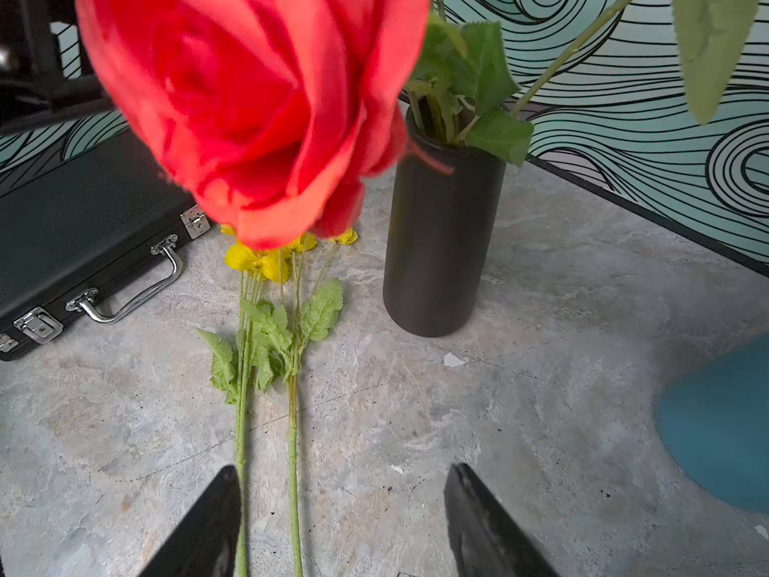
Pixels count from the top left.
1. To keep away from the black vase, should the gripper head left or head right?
Left.
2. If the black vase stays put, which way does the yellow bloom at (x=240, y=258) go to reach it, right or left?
Right.
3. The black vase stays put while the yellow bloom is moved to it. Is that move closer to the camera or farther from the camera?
Closer.
